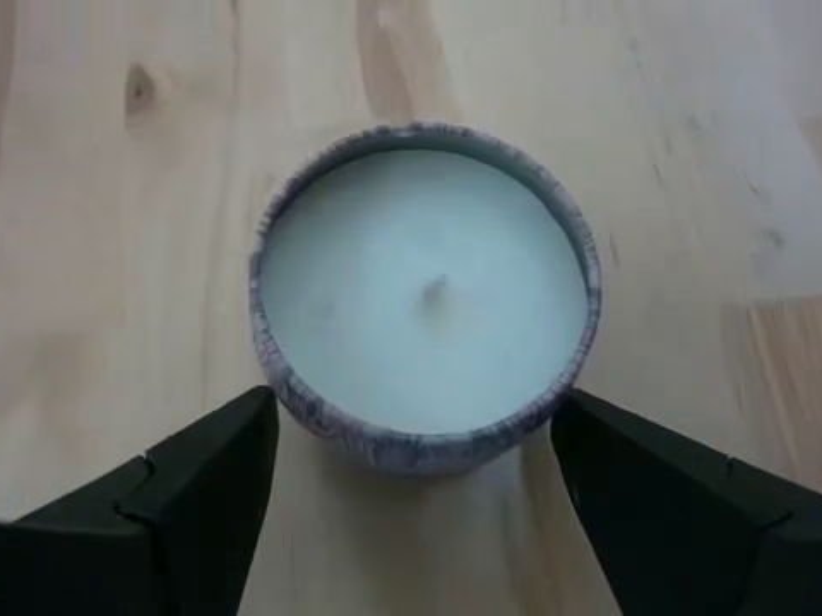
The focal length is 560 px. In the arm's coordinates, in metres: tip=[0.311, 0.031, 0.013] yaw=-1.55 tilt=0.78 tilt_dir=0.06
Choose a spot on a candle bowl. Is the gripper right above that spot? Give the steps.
Candle bowl: pixel (425, 293)
Spot straight below the gripper: (419, 409)
Offset right in the picture ≈ 0.001 m
Offset up in the picture ≈ 0.015 m
Picture right, in the arm's axes = (cos(yaw), sin(yaw)) = (cos(-1.55), sin(-1.55)) = (0.021, -1.000)
Picture up, in the arm's axes = (-sin(yaw), cos(yaw)) = (1.000, 0.021)
Move = offset right * picture right + offset up * picture up = 0.001 * (0.021, -1.000) + 0.015 * (1.000, 0.021) = (0.015, -0.001) m
Goal = tip + move = (0.311, 0.031) + (0.015, -0.001) = (0.326, 0.030) m
Distance to move = sqrt(0.015^2 + (-0.001)^2) = 0.015 m
Lined up (within 0.02 m)? 0.015 < 0.02, so yes
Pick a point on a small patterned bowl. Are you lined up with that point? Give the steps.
Small patterned bowl: pixel (399, 452)
Spot straight below the gripper: (419, 409)
Offset right in the picture ≈ -0.004 m
Offset up in the picture ≈ -0.012 m
Picture right, in the arm's axes = (cos(yaw), sin(yaw)) = (cos(-1.55), sin(-1.55)) = (0.021, -1.000)
Picture up, in the arm's axes = (-sin(yaw), cos(yaw)) = (1.000, 0.021)
Move = offset right * picture right + offset up * picture up = -0.004 * (0.021, -1.000) + (-0.012) * (1.000, 0.021) = (-0.012, 0.004) m
Goal = tip + move = (0.311, 0.031) + (-0.012, 0.004) = (0.299, 0.035) m
Distance to move = sqrt((-0.012)^2 + 0.004^2) = 0.013 m
Lined up (within 0.02 m)? 0.013 < 0.02, so yes
